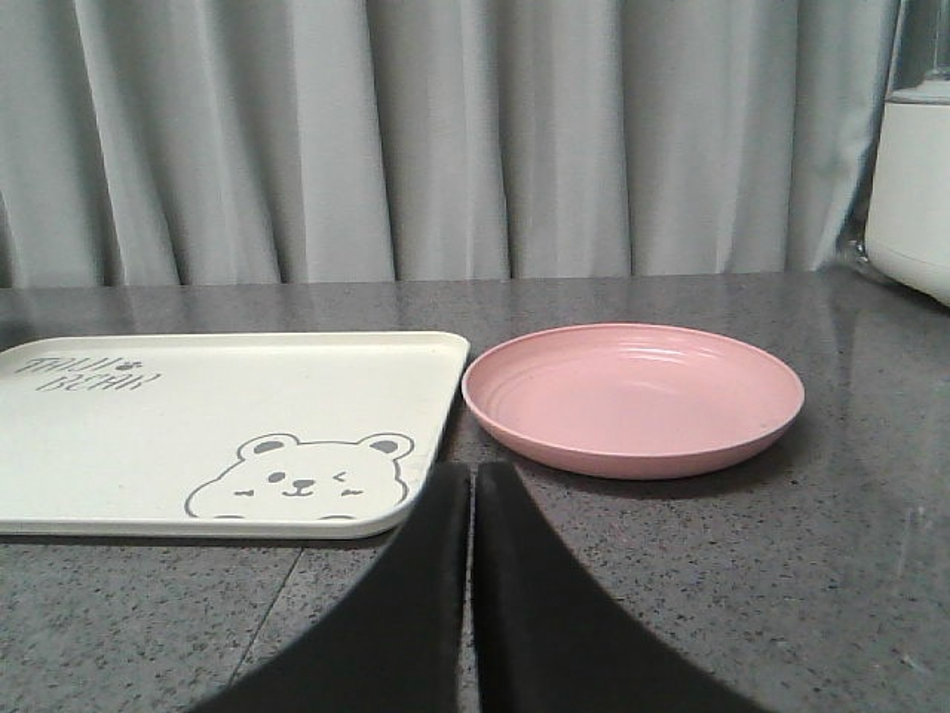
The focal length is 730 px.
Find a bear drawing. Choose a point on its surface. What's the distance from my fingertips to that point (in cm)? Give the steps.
Where the fingertips would meet: at (475, 516), depth ≈ 12.0 cm
Bear drawing: at (285, 476), depth ≈ 40.4 cm
Forward = object depth - fingertip depth = 40.4 - 12.0 = 28.4 cm
Right of the fingertips ≈ -10.4 cm
Down from the fingertips ≈ 4.9 cm
Straight-line distance = √(forward² + right² + down²) = √(28.4² + (-10.4)² + 4.9²) = 30.6 cm
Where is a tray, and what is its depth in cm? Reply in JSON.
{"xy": [180, 434], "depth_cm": 46.2}
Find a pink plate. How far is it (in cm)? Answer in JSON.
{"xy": [639, 401], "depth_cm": 46.5}
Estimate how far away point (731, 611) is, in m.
0.29
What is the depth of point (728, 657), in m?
0.27
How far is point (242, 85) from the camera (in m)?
0.77
